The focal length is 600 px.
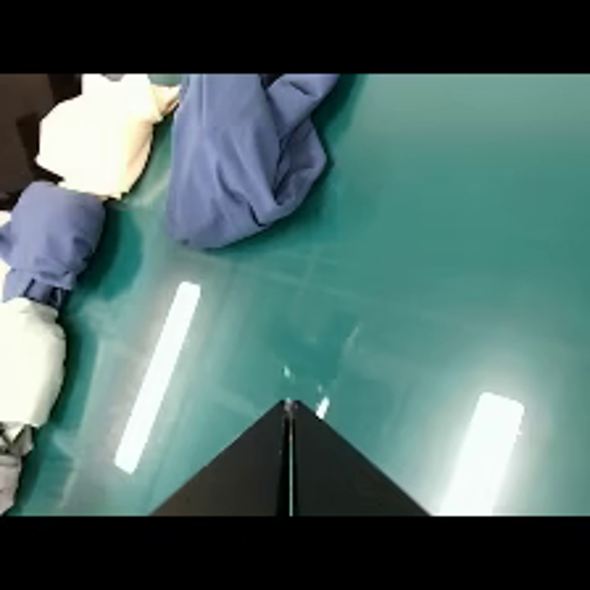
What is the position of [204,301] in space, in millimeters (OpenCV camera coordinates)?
(-55, -28, 640)

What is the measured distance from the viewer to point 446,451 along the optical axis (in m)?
0.438

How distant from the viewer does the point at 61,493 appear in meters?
0.726

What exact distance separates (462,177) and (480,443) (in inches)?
8.31

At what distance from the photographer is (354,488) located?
0.115m

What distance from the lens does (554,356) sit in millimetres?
408

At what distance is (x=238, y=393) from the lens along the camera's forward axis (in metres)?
0.579

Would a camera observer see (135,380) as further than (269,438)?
Yes

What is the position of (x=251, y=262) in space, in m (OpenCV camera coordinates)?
(-0.005, -0.066, 0.609)

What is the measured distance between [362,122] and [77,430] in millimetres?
478

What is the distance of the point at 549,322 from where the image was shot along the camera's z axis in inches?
16.35

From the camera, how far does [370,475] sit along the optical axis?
0.123 metres

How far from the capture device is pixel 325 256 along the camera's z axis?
55.1 centimetres

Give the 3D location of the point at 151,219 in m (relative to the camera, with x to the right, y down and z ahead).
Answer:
(-0.127, -0.131, 0.733)

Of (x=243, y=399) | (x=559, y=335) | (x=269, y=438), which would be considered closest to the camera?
(x=269, y=438)

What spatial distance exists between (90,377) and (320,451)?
2.111 feet

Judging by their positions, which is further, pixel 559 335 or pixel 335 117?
pixel 335 117

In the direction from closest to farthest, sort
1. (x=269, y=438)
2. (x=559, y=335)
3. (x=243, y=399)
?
(x=269, y=438), (x=559, y=335), (x=243, y=399)

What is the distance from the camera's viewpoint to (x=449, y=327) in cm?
45.5

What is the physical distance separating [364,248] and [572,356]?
192 mm

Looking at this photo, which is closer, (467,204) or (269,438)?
(269,438)

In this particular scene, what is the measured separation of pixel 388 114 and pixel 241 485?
505mm

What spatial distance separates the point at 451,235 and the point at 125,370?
15.66 inches
